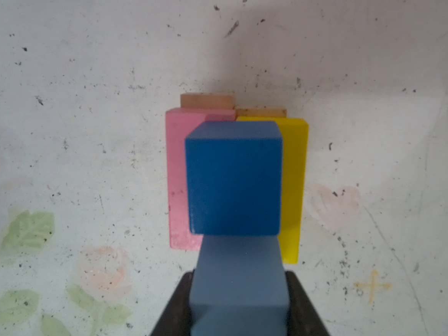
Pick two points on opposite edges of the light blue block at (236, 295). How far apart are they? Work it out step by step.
Actual size ≈ 2.9 cm
Edges: (190, 295), (288, 295)
Size in pixels = 288 - 190 = 98 px
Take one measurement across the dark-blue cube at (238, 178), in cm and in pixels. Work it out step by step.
Actual size ≈ 2.8 cm
Edges: (187, 178), (281, 178)
Size in pixels = 281 - 187 = 94 px
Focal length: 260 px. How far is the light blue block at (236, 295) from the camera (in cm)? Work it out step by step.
Distance = focal length * actual size / size in pixels = 260 * 2.9 / 98 = 7.7 cm
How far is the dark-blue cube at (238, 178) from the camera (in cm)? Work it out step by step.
Distance = focal length * actual size / size in pixels = 260 * 2.8 / 94 = 7.7 cm
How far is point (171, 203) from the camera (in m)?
0.115
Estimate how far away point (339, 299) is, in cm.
18.8
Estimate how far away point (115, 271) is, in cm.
19.6
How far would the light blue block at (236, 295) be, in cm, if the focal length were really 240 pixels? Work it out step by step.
Distance = focal length * actual size / size in pixels = 240 * 2.9 / 98 = 7.1 cm
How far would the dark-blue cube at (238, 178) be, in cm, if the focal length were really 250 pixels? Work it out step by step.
Distance = focal length * actual size / size in pixels = 250 * 2.8 / 94 = 7.4 cm
